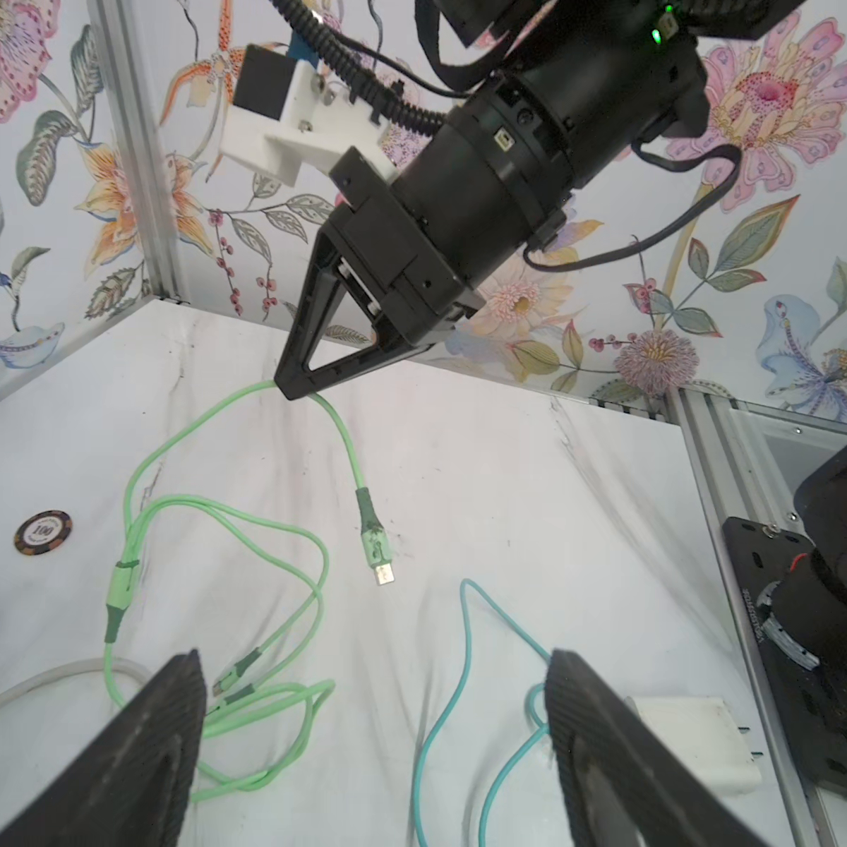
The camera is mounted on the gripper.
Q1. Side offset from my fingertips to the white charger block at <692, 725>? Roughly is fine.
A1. Roughly 19cm to the right.

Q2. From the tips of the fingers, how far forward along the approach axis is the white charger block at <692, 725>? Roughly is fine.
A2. Still 11cm.

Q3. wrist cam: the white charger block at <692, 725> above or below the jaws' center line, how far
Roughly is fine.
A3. Offset is 20cm down.

